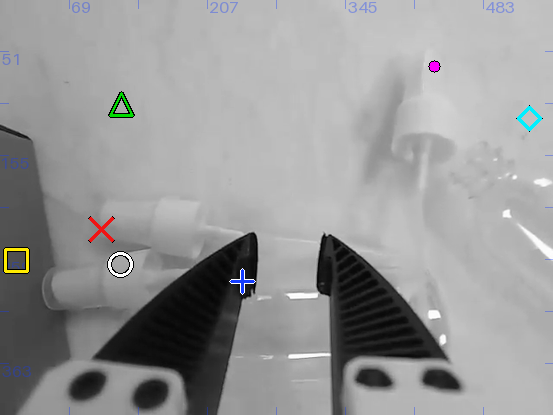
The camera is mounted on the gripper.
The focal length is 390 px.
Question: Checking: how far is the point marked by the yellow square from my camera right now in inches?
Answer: 5.8

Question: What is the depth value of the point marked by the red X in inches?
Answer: 6.7

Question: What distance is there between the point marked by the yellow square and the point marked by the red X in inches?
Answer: 1.3

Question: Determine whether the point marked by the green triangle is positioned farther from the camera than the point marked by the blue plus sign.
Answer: yes

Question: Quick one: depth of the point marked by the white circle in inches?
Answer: 6.3

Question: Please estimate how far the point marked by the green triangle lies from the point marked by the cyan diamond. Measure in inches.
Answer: 7.4

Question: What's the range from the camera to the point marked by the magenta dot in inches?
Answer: 7.2

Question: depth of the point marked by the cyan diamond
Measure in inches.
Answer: 7.1

